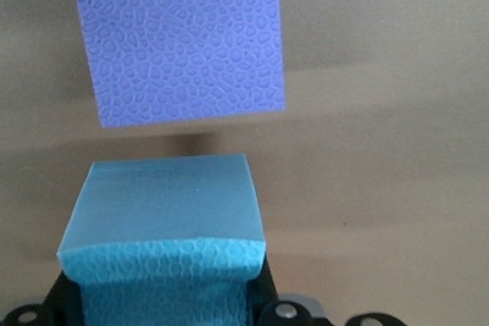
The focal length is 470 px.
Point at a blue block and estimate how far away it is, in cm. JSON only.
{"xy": [164, 246], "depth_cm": 13.4}
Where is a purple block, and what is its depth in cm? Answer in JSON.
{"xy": [179, 0], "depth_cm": 14.0}
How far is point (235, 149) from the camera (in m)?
0.23
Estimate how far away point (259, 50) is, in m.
0.14
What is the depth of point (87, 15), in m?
0.14
